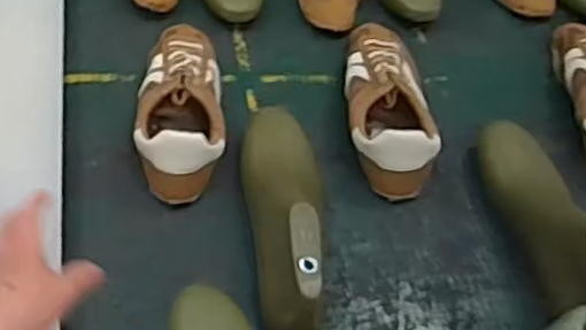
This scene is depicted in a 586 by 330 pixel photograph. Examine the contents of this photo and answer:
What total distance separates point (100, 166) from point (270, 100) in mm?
245

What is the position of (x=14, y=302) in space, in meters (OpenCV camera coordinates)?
(-0.172, 0.087, 0.445)

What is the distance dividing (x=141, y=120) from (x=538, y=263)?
0.437 metres

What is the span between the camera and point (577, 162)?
40.67 inches

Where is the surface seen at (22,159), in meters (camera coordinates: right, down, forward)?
(-0.286, -0.004, 0.748)

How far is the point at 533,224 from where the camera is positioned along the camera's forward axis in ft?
2.784

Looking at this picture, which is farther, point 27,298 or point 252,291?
point 252,291

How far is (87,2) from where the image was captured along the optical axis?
0.968 metres

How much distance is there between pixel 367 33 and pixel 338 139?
0.164 meters

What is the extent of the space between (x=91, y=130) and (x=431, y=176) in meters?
0.395

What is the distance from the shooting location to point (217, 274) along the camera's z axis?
79.0 centimetres

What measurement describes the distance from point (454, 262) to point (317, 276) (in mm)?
225

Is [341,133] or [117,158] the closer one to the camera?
[117,158]

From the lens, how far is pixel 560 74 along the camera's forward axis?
107.5cm

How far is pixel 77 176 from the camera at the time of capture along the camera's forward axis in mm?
797

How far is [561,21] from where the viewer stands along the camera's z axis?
1146 mm

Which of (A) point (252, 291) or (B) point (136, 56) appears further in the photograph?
(B) point (136, 56)

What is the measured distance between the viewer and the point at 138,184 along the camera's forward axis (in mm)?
814

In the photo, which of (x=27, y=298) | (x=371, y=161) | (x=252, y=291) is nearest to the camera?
(x=27, y=298)

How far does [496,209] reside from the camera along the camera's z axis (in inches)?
35.39

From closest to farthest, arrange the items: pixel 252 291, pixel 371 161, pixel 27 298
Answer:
pixel 27 298 → pixel 252 291 → pixel 371 161

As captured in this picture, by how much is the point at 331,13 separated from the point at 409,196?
11.31 inches

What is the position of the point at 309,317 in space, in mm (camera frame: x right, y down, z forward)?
(11, 140, 722)
